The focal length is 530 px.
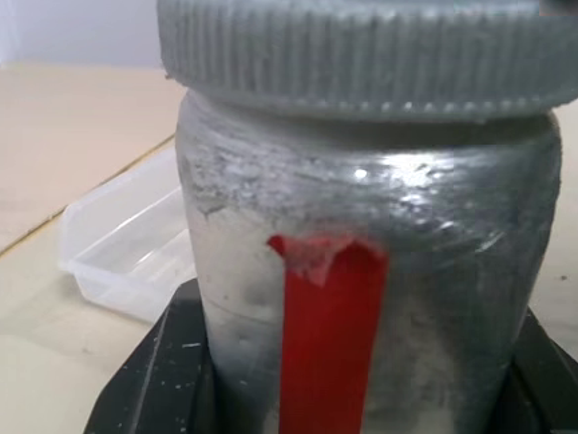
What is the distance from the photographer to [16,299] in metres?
0.251

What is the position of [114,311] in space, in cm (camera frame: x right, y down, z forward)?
(-7.9, 4.3, 23.7)

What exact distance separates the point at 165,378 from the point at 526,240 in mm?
46

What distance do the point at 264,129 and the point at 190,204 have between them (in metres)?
0.014

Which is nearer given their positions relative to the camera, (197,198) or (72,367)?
(197,198)

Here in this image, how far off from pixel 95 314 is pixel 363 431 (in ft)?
0.659

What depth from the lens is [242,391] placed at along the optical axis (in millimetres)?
65

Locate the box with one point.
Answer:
(129, 245)

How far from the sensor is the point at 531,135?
56 mm

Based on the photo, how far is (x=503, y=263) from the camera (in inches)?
2.26

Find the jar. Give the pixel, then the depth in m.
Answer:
(369,334), 0.056 m

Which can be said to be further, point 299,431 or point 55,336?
point 55,336

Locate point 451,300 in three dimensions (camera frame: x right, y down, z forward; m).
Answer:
(0.017, 0.009, 0.056)

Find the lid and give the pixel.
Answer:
(376, 39)

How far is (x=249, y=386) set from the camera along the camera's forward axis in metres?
0.064

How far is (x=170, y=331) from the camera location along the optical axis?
0.072 m

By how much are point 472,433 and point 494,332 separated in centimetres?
1.6

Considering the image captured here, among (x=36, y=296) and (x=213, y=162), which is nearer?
(x=213, y=162)

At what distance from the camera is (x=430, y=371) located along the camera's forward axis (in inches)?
2.30

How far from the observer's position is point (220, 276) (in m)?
0.061
